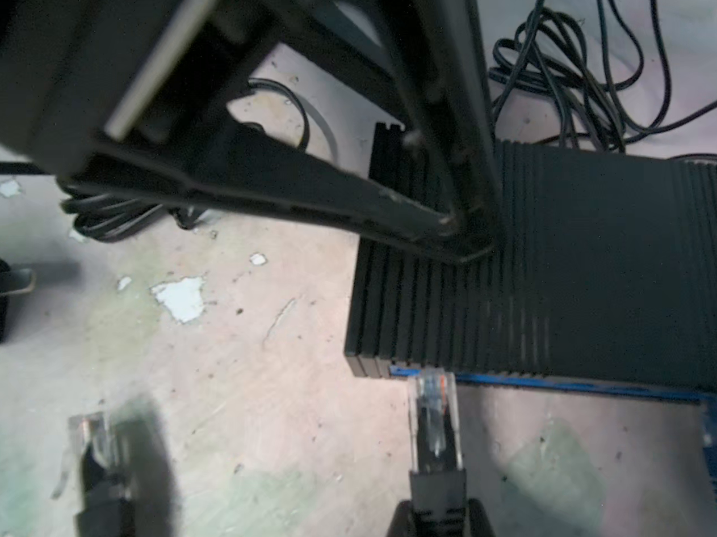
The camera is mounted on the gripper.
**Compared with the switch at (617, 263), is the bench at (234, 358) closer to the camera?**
No

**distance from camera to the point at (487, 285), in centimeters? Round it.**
10 centimeters

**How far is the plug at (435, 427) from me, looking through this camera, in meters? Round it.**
0.09 meters

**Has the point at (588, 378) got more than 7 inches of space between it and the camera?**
No

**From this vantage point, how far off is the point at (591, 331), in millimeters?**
88 millimeters

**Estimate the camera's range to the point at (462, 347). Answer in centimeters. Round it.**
9 centimeters

